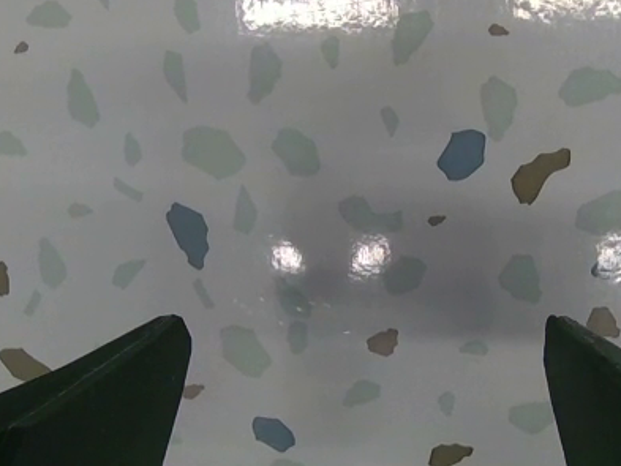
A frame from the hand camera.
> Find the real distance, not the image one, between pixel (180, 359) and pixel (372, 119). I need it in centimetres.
8.2
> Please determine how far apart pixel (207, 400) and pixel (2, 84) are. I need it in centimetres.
12.1
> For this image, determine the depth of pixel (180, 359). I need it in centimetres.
15.0
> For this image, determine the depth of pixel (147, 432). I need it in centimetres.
13.0
